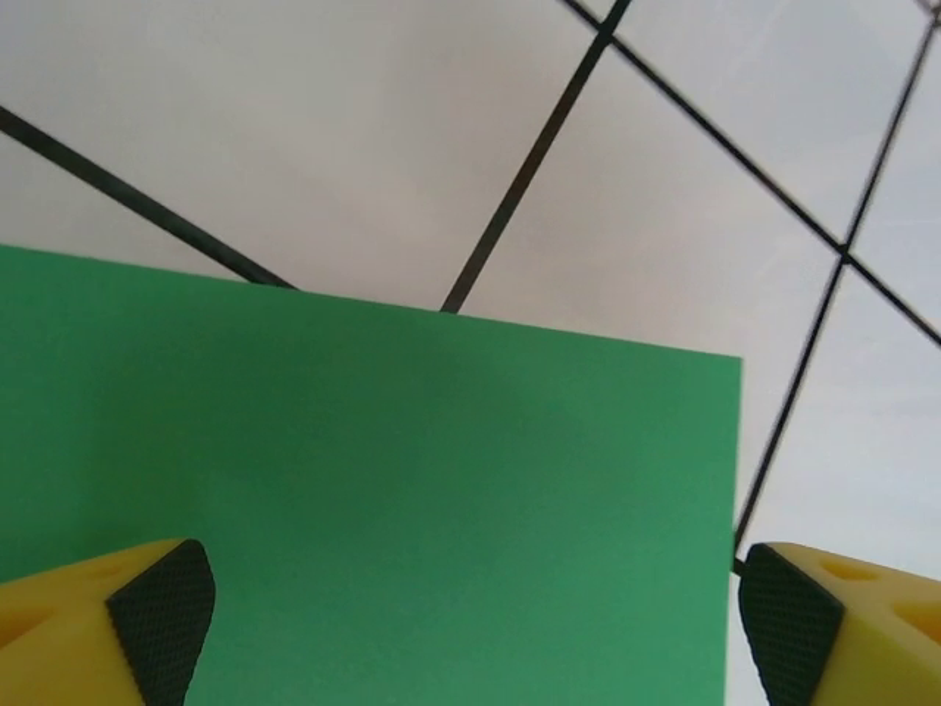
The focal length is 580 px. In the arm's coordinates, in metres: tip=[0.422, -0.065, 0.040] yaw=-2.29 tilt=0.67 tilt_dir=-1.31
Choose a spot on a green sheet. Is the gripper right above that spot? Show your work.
Green sheet: pixel (449, 511)
Spot straight below the gripper: (414, 528)
Gap right in the image ≈ 0.008 m
Gap up in the image ≈ 0.003 m
Image right, in the arm's axes = (cos(yaw), sin(yaw)) = (cos(-2.29), sin(-2.29)) = (-0.659, -0.752)
Image up, in the arm's axes = (-sin(yaw), cos(yaw)) = (0.752, -0.659)
Move = gap right × image right + gap up × image up = 0.008 × (-0.659, -0.752) + 0.003 × (0.752, -0.659) = (-0.003, -0.008) m
Target = tip + move = (0.422, -0.065) + (-0.003, -0.008) = (0.419, -0.073) m
Distance to move = √((-0.003)² + (-0.008)²) = 0.009 m
Lined up (within 0.02 m)? 0.009 < 0.02, so yes
